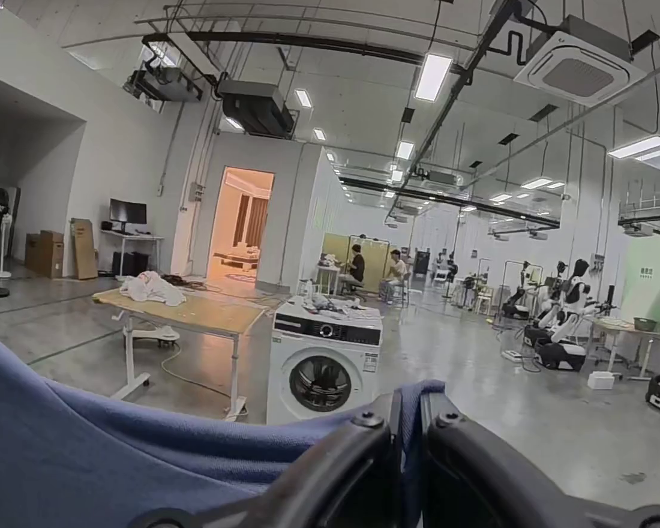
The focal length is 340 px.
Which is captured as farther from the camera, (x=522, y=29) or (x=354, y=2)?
(x=354, y=2)

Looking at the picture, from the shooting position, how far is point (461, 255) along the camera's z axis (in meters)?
7.538

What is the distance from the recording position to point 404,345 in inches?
176.64

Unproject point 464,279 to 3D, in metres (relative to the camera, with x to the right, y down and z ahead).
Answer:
(3.082, 0.389, 7.453)

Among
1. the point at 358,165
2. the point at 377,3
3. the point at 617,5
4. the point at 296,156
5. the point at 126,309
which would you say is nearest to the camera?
the point at 126,309

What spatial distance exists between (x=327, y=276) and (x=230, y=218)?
2.495m

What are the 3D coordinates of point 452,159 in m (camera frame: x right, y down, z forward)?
(3.084, -2.728, 8.097)

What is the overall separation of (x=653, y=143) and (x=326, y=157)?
6.088 meters

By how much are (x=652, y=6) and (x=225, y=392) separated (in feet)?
21.980

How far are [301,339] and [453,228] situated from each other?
263.25 inches

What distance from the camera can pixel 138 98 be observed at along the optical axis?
5.529 metres

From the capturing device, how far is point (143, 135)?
5653 millimetres

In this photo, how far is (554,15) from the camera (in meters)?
3.321

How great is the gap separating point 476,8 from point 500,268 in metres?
5.745

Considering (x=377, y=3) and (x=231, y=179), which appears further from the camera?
(x=231, y=179)

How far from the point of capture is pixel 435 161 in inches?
322.41

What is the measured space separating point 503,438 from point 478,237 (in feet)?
20.087

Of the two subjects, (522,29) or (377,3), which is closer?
(522,29)

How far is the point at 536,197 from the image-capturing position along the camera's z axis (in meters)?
7.205

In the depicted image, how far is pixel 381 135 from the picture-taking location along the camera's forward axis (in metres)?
8.611

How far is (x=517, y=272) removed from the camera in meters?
7.113

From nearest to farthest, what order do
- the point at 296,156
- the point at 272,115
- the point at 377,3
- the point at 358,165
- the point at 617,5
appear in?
the point at 617,5
the point at 377,3
the point at 272,115
the point at 296,156
the point at 358,165

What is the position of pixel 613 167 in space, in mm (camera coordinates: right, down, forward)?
(5709, -2015, 5092)
